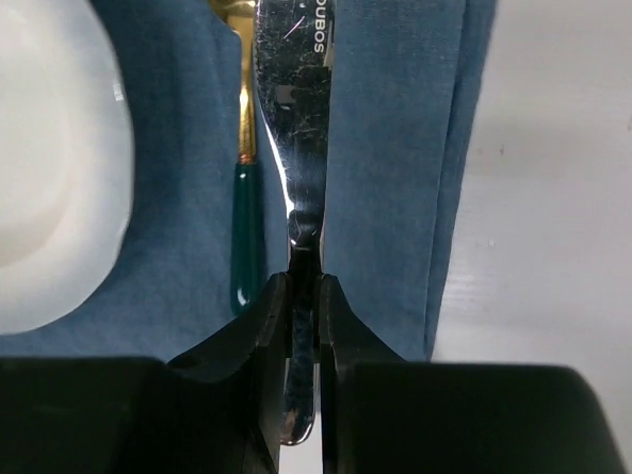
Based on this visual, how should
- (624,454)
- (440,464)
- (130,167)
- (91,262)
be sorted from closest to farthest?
(440,464), (130,167), (91,262), (624,454)

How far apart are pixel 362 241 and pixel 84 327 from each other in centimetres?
16.2

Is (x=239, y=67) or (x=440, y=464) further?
(x=239, y=67)

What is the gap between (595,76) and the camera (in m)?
0.17

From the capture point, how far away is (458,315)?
0.22 metres

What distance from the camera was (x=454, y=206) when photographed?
19.8 centimetres

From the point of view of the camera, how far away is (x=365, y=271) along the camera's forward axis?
211mm

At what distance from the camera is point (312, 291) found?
142mm

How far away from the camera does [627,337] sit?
8.58 inches

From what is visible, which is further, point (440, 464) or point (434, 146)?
point (434, 146)

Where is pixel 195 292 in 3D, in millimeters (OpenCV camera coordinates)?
(-63, 29, 221)

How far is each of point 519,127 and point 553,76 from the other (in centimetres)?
2.4

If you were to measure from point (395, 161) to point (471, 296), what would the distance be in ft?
0.28

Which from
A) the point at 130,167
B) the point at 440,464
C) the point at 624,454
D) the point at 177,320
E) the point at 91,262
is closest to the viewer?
the point at 440,464

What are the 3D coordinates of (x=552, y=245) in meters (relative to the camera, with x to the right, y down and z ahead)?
(0.117, 0.004, 0.203)

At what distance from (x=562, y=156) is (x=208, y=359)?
0.595ft

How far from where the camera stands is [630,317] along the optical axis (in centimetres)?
21.4

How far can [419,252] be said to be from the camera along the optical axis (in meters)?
0.20

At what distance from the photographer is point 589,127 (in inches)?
7.10

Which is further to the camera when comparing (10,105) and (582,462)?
(10,105)

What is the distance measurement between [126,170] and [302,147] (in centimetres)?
8.1

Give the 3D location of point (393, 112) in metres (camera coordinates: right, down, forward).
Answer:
(0.034, -0.054, 0.180)
